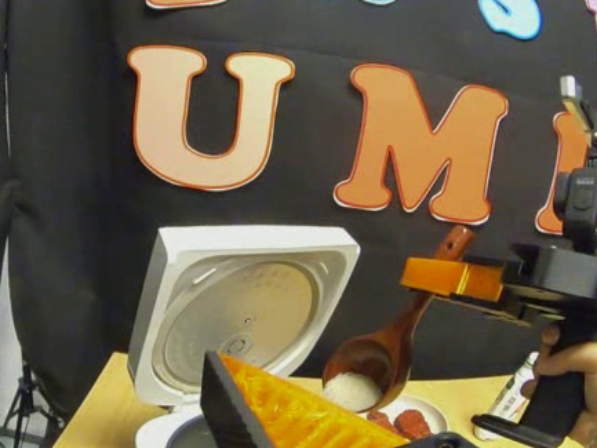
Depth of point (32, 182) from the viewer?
The depth is 836 mm.
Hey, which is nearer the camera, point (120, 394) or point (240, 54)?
That's point (120, 394).
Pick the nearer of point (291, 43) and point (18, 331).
Point (291, 43) is closest.
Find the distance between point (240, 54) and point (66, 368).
I'd say 965 mm.
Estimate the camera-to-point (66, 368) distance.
989 mm, roughly.
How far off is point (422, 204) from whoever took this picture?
Roughly 876 mm.
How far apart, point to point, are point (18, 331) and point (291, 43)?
They're about 997 mm apart.
